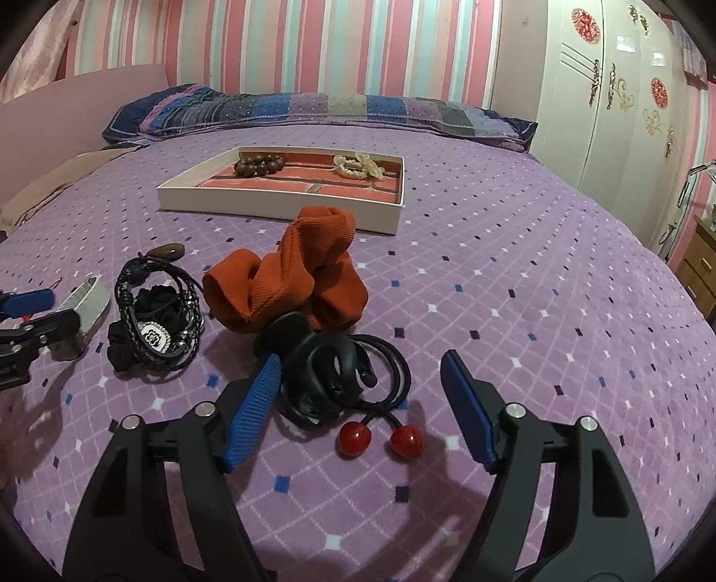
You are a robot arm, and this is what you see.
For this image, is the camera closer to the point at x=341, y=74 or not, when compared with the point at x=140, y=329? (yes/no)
No
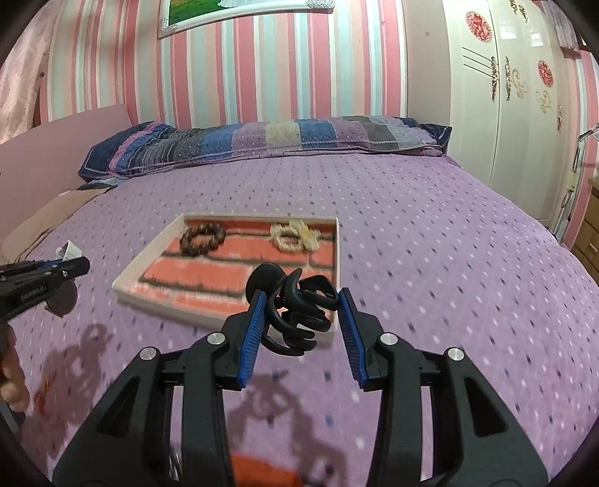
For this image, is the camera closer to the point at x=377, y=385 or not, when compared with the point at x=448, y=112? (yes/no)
Yes
